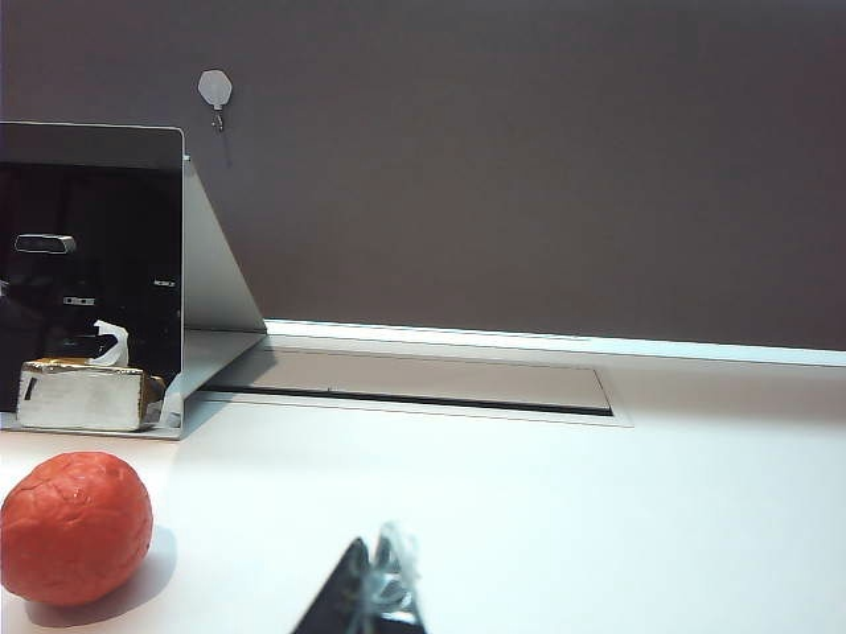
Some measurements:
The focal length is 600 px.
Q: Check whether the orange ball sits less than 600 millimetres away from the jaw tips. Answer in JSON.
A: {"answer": true}
